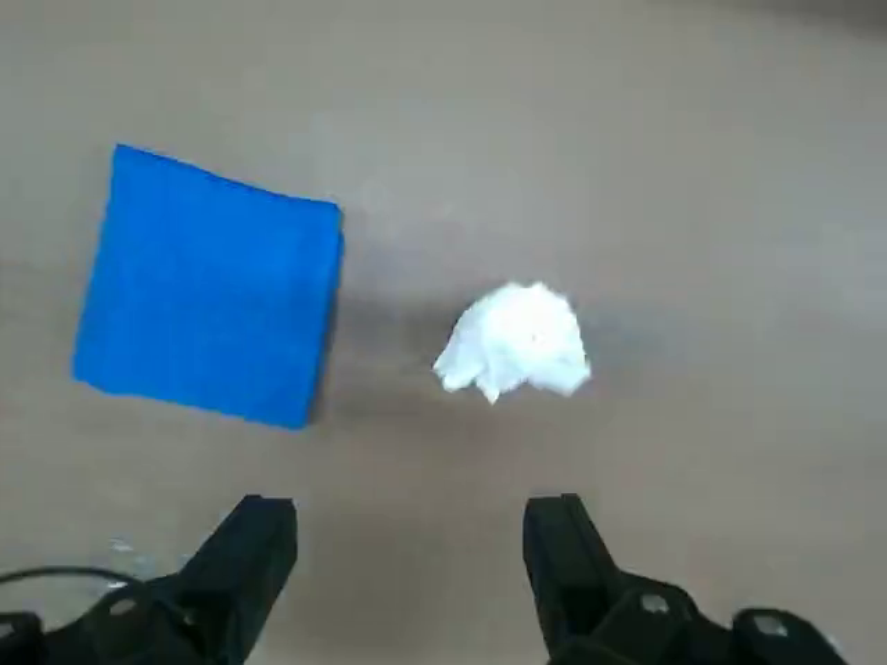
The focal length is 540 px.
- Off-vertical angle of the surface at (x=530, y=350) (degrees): 74°
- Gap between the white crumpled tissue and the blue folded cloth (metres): 0.091 metres
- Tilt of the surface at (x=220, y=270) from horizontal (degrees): 5°
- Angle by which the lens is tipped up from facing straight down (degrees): 9°
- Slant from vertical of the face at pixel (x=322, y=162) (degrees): 90°
